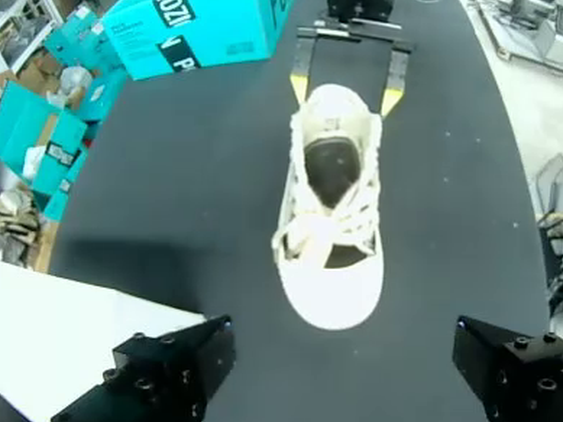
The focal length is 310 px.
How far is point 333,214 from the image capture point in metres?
0.238

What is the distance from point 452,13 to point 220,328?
0.683m

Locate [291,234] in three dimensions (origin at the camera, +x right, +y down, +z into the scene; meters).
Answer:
(0.008, 0.019, 0.248)

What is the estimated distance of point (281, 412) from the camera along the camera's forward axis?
0.250 metres

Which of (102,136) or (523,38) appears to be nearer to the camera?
(102,136)

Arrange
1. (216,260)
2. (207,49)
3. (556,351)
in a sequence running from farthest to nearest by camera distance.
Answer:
(207,49) > (216,260) > (556,351)

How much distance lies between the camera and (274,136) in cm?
38.5

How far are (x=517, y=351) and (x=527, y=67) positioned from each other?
2068 millimetres

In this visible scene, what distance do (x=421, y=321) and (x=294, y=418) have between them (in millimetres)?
158

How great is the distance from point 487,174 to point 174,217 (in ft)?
1.267

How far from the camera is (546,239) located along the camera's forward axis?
778mm

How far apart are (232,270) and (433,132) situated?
29.5cm

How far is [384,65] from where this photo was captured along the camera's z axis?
411 millimetres

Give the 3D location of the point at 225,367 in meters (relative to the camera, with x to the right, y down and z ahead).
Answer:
(-0.023, 0.056, 0.100)

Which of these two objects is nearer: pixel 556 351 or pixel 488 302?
pixel 556 351

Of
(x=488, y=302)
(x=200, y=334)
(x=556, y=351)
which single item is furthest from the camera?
(x=488, y=302)

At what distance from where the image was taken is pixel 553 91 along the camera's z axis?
115.8 centimetres

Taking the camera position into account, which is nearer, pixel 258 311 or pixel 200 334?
pixel 200 334

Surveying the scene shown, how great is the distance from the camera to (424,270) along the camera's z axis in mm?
279

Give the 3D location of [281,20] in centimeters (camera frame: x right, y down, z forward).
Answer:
(-1.6, -34.2, 47.8)

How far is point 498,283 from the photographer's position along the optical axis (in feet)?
0.835

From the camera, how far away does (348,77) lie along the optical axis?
1.346 ft

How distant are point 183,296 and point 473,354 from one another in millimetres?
303
